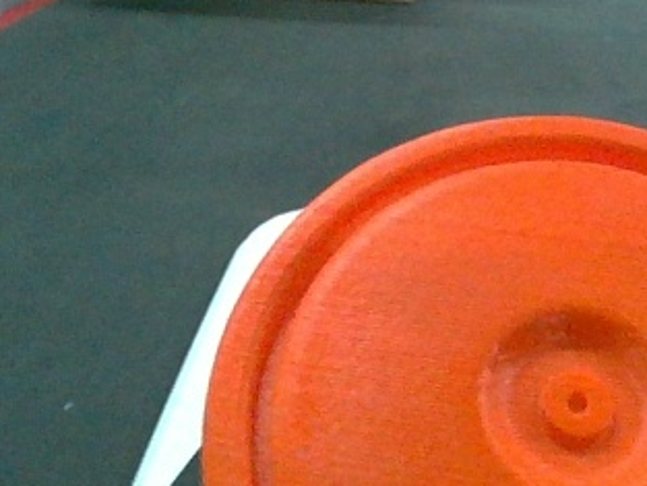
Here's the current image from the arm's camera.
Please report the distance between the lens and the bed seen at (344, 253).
Not found
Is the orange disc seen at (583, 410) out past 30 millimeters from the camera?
Yes
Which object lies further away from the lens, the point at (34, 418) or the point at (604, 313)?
The point at (34, 418)
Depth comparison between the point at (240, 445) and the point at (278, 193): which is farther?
The point at (278, 193)
